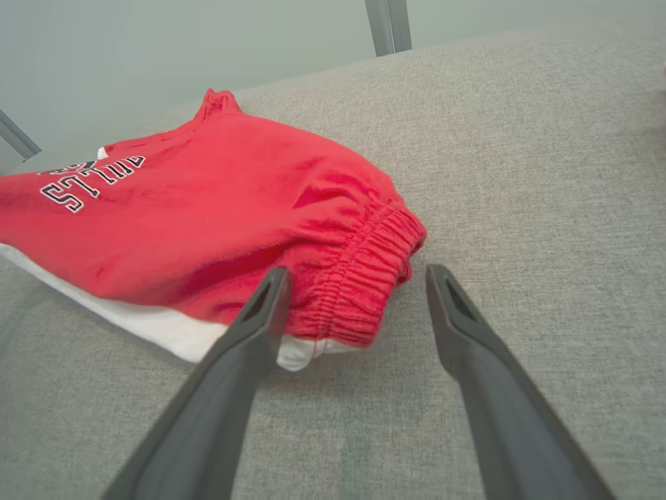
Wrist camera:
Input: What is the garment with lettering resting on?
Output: The garment is resting on a grey, fabric-like surface.
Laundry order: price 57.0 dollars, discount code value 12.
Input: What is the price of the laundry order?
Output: The price of the laundry order is 57.0 dollars.
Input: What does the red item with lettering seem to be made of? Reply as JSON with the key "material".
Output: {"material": "fabric"}
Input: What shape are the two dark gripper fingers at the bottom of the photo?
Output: The gripper fingers are long and narrow, tapering towards their tips.
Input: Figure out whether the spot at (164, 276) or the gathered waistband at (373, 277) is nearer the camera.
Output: gathered waistband at (373, 277)
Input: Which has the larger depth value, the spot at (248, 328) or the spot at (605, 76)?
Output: spot at (605, 76)
